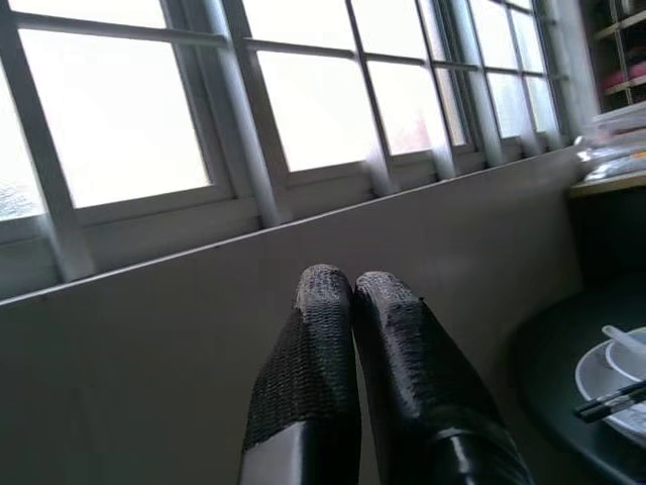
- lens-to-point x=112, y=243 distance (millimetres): 351
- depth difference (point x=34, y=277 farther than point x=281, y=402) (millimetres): 243
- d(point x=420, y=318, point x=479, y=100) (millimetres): 870
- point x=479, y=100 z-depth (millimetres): 832
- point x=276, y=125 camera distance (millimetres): 466
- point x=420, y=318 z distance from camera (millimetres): 72
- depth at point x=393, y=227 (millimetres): 468
